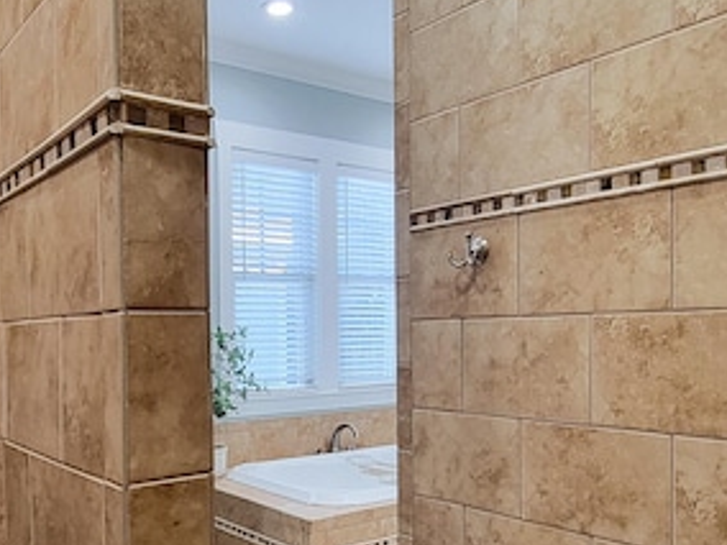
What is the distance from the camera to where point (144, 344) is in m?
0.80

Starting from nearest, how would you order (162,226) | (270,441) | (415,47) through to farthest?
(162,226) < (415,47) < (270,441)

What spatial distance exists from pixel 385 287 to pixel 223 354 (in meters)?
1.42

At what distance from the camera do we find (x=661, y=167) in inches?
50.3

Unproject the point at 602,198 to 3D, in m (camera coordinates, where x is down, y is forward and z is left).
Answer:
(-0.12, 1.35, -0.41)

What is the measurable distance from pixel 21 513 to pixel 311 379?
3.34 meters

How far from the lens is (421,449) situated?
162 cm

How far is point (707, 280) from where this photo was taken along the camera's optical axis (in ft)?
3.98

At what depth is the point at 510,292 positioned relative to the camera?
148 centimetres

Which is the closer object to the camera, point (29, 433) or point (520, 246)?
point (29, 433)

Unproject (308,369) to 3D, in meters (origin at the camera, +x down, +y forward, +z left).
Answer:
(0.63, 4.34, 0.37)

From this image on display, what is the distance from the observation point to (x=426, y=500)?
5.28 feet

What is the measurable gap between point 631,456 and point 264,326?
3.04 meters

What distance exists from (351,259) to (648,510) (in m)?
3.52

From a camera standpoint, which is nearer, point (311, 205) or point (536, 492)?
point (536, 492)

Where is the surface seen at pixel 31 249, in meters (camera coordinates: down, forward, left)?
(-0.03, 1.00, 0.51)

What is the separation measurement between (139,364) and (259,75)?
3690 millimetres

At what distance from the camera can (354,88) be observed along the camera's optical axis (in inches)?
187

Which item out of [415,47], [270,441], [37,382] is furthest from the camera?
[270,441]

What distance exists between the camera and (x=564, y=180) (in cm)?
141

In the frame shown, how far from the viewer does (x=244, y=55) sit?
4.11 m

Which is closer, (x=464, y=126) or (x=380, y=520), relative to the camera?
(x=464, y=126)

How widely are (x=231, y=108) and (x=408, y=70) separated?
2527mm
